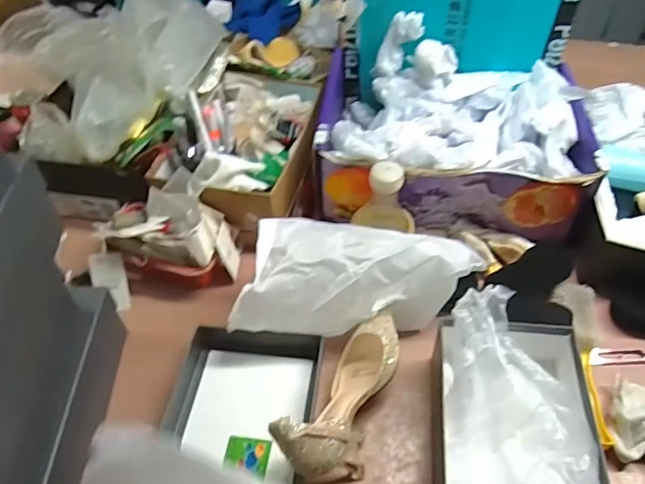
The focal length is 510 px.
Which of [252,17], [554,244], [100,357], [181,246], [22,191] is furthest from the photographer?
[252,17]

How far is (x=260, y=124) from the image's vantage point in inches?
33.72

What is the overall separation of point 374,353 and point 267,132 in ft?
1.381

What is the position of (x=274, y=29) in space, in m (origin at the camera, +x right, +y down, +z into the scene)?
(-0.090, -0.409, 1.010)

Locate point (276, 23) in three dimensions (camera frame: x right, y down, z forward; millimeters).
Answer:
(-86, -422, 1012)

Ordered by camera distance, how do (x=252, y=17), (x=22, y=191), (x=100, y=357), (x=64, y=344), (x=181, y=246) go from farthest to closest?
(x=252, y=17)
(x=181, y=246)
(x=100, y=357)
(x=64, y=344)
(x=22, y=191)

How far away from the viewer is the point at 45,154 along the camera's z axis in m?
0.757

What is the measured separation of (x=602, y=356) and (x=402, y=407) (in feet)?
0.909

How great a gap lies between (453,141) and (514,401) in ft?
1.257

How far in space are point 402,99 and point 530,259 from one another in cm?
32.5

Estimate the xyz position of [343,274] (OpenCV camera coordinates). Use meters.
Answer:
(0.026, 0.039, 0.586)

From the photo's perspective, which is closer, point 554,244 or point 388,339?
point 388,339

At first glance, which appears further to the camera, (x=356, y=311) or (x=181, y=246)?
(x=181, y=246)

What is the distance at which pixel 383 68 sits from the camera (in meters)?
0.837

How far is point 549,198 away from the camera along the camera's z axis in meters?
0.691

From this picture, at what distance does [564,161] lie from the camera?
692 millimetres

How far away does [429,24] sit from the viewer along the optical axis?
814 mm

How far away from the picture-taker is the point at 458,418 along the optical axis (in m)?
0.504

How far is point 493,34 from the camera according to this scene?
80.7cm

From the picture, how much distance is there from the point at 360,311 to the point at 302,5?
721mm

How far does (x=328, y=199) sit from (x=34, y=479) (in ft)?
1.576

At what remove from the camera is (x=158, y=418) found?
60.0 centimetres

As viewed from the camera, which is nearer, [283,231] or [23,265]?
[23,265]
